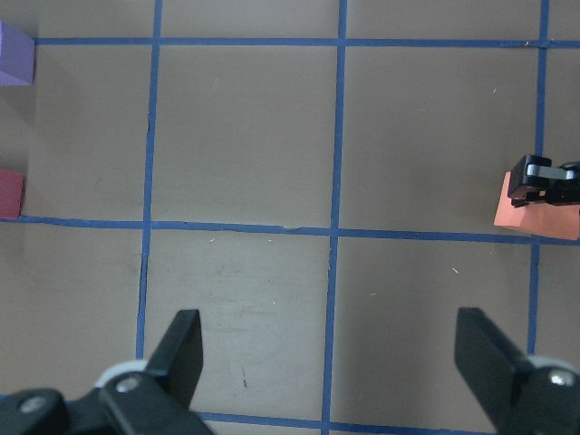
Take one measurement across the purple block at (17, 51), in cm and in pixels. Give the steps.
Real span ≈ 6.8 cm
Edge pixels: (17, 30), (17, 85)
Span in pixels = 85 - 30 = 55 px
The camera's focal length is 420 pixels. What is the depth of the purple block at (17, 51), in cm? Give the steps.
Distance = focal length * real span / span in pixels = 420 * 6.8 / 55 = 51.9 cm
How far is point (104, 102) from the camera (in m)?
0.55
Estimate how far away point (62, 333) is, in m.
0.55
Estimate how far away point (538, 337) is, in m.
0.51
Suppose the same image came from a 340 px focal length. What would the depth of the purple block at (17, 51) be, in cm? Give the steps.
Distance = focal length * real span / span in pixels = 340 * 6.8 / 55 = 42.0 cm
